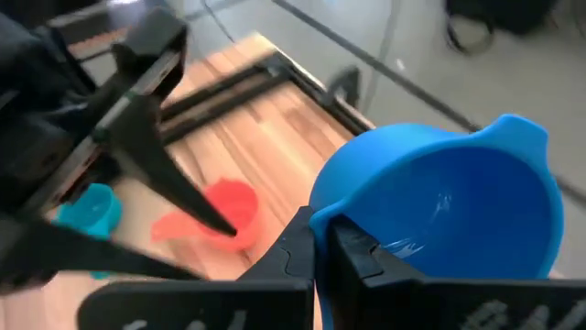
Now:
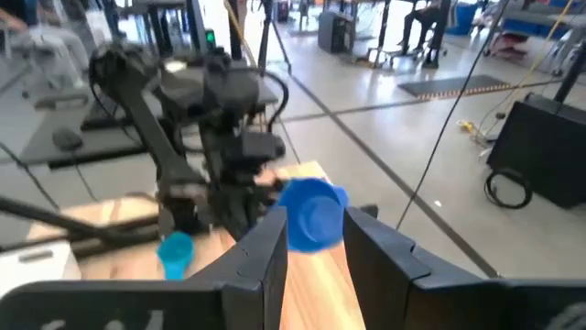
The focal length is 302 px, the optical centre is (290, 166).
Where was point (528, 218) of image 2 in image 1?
[491, 57]
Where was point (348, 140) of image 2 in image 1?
[290, 17]
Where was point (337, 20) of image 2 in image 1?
out of view
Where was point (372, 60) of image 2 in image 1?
out of view
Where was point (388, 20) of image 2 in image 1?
out of view
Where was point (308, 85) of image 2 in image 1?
out of view
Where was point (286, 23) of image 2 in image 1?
out of view
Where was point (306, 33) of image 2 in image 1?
out of view
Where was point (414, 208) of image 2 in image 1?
[378, 76]
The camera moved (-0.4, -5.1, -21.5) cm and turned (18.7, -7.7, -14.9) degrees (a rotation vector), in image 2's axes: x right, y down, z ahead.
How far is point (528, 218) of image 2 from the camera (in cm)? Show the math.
In image 1: (491, 57)
Lens distortion: small
With the camera's turn undone = (491, 57) rotated by (-18.7, 7.7, 14.9) degrees = (557, 217)
Shift in x = 557 - 528 = 29 px
Pixels from centre = 557 - 290 = 267 px
Depth = (focal length * move right - pixels from centre * move ahead) / shift = (302 * (-0.4) - 267 * (-21.5)) / 29 = (-120.8 - (-5740.5)) / 29 = 5619.7 / 29 = 193.8 cm
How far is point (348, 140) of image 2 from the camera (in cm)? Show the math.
In image 1: (290, 17)
Lens distortion: small
With the camera's turn undone = (290, 17) rotated by (-18.7, 7.7, 14.9) degrees = (352, 133)
Shift in y = 133 - 140 = -7 px, too small to triangulate
Estimated depth ≈ 280.1 cm
